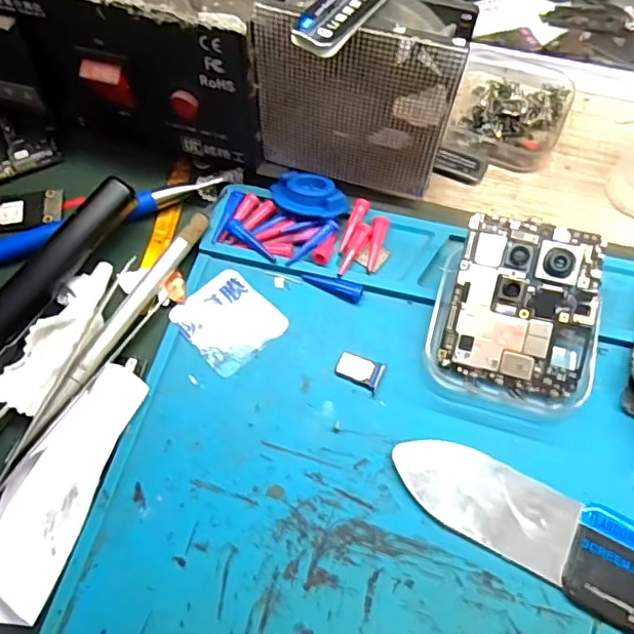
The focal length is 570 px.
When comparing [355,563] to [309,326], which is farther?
[309,326]

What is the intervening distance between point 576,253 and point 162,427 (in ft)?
0.581

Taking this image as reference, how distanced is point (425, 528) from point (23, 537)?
14.4cm

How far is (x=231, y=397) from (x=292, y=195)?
96 millimetres

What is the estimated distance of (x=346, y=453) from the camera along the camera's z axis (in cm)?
22.0

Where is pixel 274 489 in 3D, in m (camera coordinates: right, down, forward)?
(-0.016, 0.065, 0.214)

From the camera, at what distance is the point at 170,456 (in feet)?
0.717

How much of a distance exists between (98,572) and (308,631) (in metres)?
0.076

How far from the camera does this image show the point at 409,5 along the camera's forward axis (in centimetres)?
21.0

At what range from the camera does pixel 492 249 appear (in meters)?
0.233

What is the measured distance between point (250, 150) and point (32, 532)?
0.181 metres

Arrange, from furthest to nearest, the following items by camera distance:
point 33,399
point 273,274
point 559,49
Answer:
1. point 559,49
2. point 273,274
3. point 33,399

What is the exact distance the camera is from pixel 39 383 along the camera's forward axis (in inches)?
8.77

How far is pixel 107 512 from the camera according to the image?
209 mm

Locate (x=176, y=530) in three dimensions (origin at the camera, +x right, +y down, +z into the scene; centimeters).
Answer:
(-5.1, 7.8, 20.7)

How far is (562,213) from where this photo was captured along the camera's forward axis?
0.908 ft

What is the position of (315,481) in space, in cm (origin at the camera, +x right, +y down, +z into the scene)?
(-0.1, 6.2, 21.6)

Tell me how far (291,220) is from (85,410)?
0.120 m

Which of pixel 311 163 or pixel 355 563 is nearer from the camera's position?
pixel 355 563

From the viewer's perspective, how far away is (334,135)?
25.0cm

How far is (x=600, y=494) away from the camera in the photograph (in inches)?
8.39

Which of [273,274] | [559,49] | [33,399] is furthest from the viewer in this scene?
[559,49]
